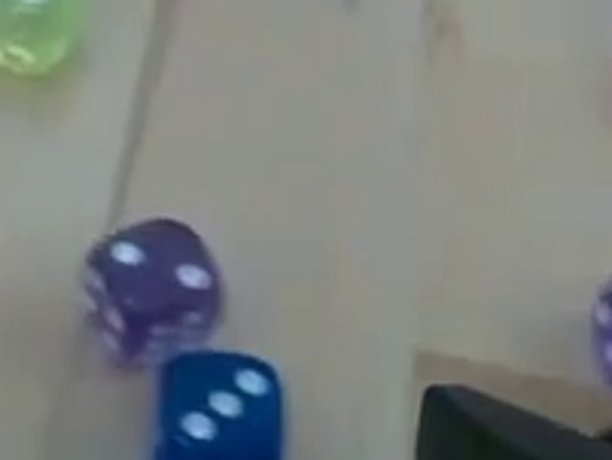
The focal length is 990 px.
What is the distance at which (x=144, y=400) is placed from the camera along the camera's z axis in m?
0.121

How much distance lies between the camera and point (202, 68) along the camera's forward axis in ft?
0.506

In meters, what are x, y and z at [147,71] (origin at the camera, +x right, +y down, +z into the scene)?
(-0.024, -0.024, 0.152)

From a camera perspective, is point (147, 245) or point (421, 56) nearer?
point (147, 245)

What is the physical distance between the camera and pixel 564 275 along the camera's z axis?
0.488ft

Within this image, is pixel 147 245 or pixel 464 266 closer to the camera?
pixel 147 245

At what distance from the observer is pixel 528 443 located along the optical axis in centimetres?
9.6

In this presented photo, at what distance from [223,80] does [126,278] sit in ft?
0.160

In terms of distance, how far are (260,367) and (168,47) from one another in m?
0.064

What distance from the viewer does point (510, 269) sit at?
0.147m

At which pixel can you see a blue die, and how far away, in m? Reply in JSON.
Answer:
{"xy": [217, 431], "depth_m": 0.108}

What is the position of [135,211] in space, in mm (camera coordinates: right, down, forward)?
(-24, -3, 136)

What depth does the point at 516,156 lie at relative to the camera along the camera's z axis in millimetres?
159

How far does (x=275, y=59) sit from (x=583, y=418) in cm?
6.8

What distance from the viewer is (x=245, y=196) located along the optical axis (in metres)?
0.143

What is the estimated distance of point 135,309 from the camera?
0.115 meters

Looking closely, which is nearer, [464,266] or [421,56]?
[464,266]

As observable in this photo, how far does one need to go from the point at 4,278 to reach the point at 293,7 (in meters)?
0.070
